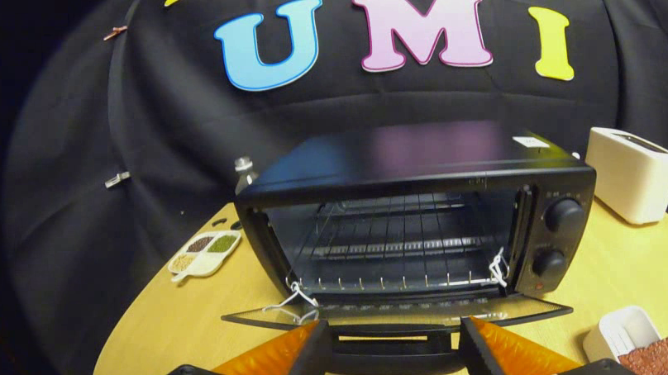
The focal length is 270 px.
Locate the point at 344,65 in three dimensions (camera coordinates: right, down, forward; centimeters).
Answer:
(1.0, -36.4, 64.1)

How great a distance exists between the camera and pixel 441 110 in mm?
647

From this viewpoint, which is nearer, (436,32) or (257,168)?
(436,32)

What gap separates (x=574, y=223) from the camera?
15.7 cm

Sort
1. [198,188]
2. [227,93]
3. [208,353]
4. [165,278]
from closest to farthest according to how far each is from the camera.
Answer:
[208,353], [165,278], [227,93], [198,188]

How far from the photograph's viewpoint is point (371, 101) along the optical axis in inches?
26.40

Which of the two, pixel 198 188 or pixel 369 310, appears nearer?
pixel 369 310

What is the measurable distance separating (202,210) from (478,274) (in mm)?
825

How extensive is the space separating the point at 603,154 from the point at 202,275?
822 mm

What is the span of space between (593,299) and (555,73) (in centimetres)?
73.5

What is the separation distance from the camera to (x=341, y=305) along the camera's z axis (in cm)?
26.8

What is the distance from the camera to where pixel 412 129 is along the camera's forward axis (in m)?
0.34

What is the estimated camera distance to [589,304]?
0.17 meters

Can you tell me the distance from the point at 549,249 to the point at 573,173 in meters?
0.09

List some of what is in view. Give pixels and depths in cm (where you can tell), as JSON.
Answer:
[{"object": "wire rack", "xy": [393, 246]}, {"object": "door handle", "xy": [393, 353]}, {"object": "wooden table", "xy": [625, 279]}, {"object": "black toaster oven", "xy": [427, 181], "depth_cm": 18.4}, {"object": "small white dish", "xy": [625, 330]}, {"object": "small bottle", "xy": [245, 172], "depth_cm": 40.6}]

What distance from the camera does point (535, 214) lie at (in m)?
0.18

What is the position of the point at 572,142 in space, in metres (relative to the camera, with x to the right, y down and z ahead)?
(0.720, -0.194, 0.590)

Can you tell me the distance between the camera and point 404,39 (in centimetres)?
58.6
